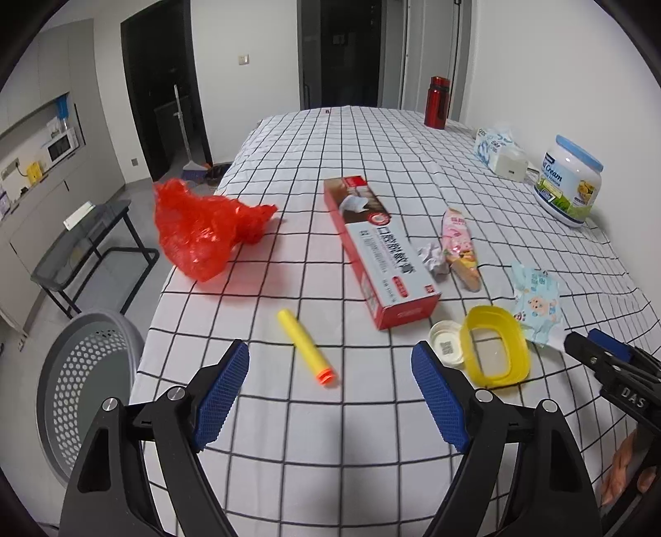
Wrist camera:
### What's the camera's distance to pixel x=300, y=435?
14.9 centimetres

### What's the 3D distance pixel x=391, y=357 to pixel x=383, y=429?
5.8 centimetres

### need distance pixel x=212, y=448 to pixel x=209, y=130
249.2 centimetres

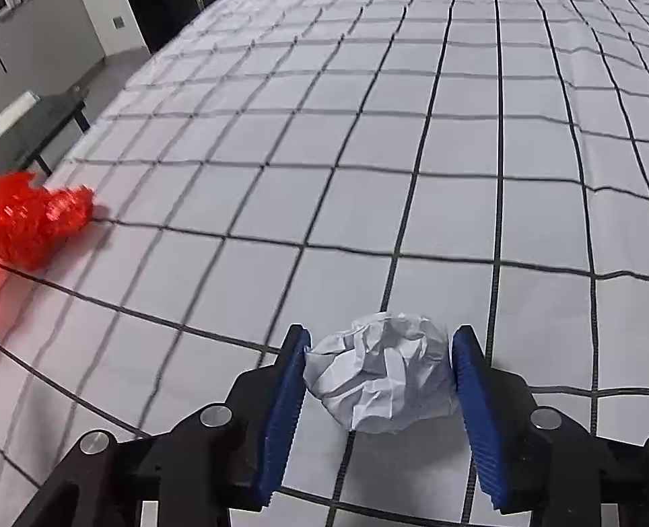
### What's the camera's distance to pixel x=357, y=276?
15.6 centimetres

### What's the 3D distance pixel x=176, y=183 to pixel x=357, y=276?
12.2 centimetres

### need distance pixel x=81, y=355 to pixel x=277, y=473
13.4 centimetres

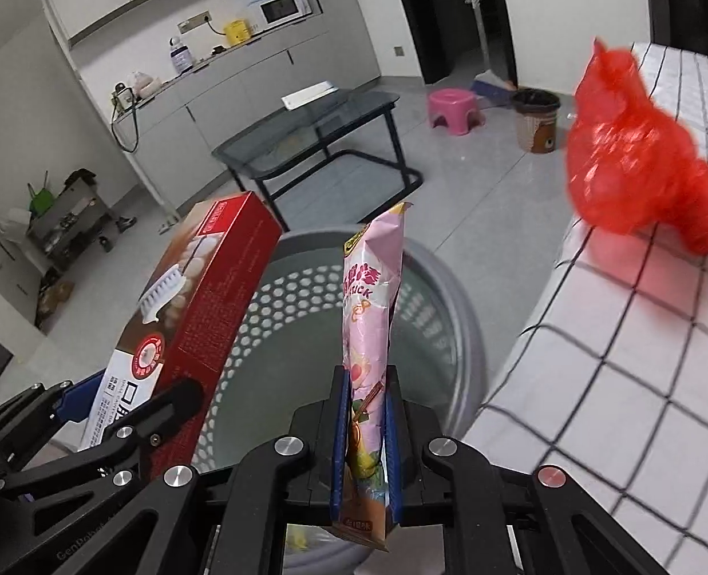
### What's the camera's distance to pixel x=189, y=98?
178.5 centimetres

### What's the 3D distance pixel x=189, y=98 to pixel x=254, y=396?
213.9 centimetres

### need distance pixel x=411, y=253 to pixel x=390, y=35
288.5 centimetres

